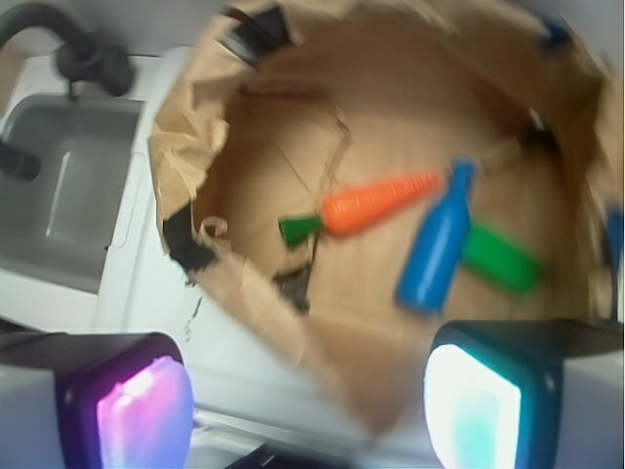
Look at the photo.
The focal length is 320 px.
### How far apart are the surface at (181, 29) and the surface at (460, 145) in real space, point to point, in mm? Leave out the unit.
260

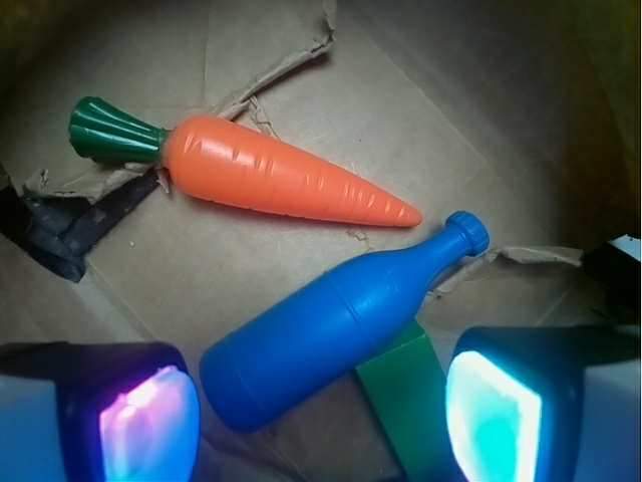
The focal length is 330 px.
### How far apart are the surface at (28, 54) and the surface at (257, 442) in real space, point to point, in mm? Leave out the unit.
196

